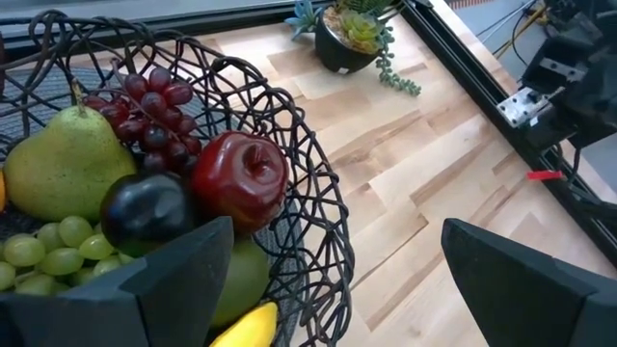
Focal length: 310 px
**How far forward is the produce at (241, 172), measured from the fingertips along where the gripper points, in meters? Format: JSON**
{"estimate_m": 0.105}

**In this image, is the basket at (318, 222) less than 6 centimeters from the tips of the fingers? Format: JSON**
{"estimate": false}

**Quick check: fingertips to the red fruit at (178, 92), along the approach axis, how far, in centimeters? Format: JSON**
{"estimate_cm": 15.3}

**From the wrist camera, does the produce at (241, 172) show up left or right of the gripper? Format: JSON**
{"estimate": "left"}

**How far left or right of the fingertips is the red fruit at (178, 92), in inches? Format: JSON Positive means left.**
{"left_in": 4.5}

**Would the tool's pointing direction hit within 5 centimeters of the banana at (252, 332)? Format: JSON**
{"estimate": false}

